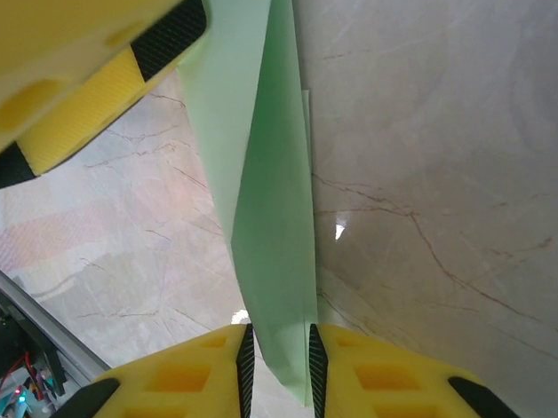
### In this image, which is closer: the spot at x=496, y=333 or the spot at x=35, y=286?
the spot at x=496, y=333

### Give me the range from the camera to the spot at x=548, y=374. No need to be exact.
7 cm

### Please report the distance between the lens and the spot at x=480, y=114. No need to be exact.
6 cm

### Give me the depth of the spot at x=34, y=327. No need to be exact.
38 cm

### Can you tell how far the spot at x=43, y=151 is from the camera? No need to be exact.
9 cm

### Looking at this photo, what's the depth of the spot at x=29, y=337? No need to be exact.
39 cm

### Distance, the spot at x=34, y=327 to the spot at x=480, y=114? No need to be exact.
47 cm

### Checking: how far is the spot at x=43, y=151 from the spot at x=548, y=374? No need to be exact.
13 cm

